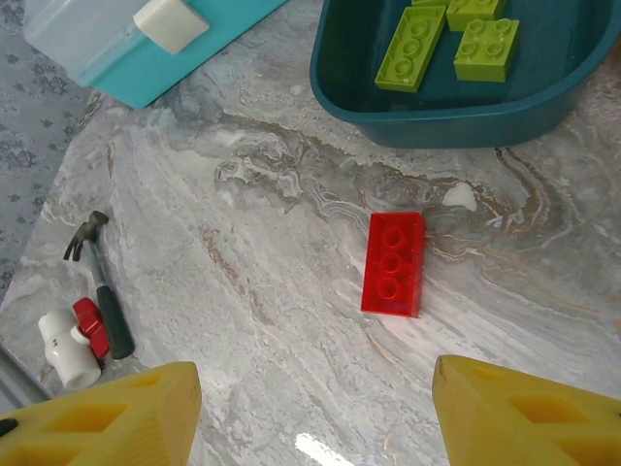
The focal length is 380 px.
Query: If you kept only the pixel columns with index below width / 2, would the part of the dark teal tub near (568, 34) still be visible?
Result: No
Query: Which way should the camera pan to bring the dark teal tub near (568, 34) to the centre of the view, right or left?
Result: Right
